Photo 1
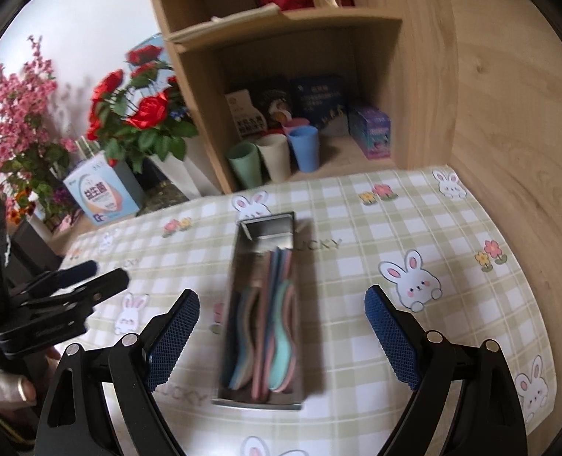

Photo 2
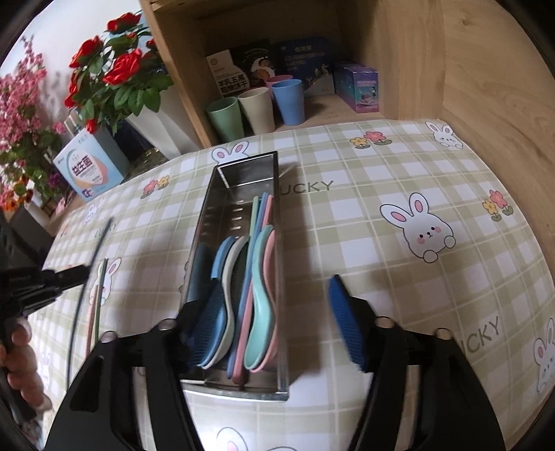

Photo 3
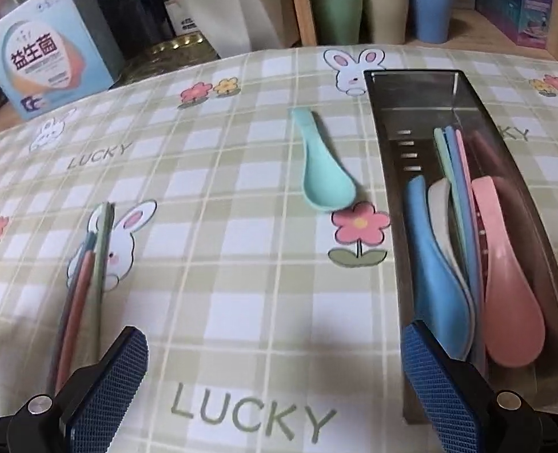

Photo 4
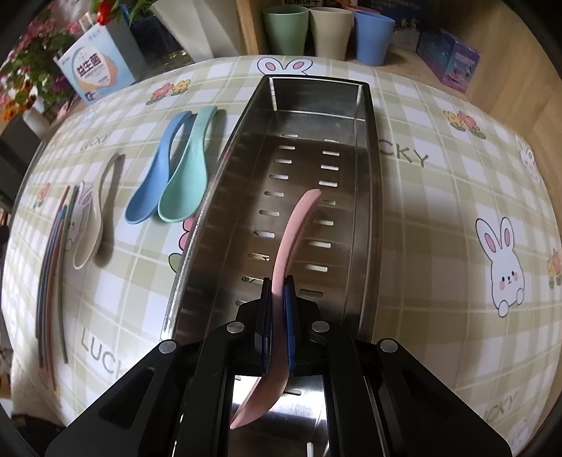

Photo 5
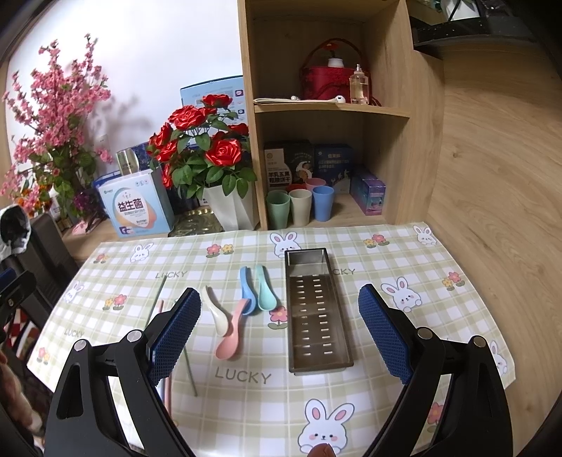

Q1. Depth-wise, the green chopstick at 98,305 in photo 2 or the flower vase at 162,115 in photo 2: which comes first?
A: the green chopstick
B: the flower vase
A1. A

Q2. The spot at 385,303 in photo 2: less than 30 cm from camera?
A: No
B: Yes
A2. B

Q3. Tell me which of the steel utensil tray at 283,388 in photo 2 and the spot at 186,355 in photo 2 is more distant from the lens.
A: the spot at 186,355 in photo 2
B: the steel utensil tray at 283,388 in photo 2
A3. B

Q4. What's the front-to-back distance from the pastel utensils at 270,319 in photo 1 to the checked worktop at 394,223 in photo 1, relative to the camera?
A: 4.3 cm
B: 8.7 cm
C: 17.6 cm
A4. B

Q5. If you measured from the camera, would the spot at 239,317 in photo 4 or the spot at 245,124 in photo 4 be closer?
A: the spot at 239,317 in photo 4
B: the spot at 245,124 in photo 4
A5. A

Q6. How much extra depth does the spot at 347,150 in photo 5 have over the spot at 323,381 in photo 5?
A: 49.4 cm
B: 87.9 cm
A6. A

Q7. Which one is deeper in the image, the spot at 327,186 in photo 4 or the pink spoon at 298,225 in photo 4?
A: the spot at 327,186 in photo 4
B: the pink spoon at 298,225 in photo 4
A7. A

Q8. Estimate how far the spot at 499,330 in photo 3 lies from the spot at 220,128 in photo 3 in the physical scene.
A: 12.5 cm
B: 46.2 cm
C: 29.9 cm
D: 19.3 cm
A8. C

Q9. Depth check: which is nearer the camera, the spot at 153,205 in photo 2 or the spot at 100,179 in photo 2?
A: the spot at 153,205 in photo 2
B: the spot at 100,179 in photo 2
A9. A

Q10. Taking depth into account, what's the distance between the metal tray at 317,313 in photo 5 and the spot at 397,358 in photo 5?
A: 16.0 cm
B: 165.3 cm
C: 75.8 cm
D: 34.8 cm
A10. D

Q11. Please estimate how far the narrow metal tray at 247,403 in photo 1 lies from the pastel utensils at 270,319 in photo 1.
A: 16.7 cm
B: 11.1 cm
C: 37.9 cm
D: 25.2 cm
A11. B

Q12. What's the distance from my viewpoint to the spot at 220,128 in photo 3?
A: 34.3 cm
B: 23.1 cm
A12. A

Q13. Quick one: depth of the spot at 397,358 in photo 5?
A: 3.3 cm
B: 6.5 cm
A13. B

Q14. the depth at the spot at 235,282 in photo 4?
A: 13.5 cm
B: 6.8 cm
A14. A

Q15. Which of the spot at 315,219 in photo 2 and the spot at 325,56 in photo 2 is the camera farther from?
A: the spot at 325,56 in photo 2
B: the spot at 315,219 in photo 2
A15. A

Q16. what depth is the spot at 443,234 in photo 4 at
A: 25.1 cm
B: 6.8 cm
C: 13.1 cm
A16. C

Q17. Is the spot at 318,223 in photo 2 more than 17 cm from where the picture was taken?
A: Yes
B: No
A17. A

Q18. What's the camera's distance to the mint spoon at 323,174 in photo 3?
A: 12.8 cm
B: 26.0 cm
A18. B

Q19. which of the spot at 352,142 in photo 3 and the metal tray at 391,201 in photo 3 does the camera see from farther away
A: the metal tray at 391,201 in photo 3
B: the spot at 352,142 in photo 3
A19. B

